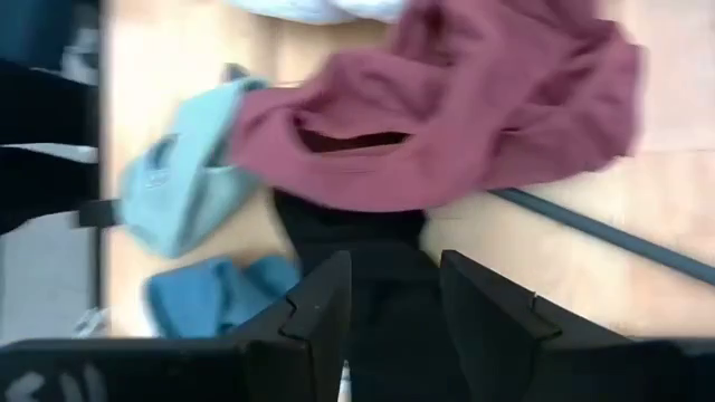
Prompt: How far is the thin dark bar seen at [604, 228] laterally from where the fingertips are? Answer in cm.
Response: 14.0 cm right

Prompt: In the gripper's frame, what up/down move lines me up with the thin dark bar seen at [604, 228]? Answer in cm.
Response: 3.6 cm down

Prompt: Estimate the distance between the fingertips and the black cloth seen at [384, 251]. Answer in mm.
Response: 100 mm

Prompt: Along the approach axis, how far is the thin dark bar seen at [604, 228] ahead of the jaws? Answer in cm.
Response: 10.4 cm

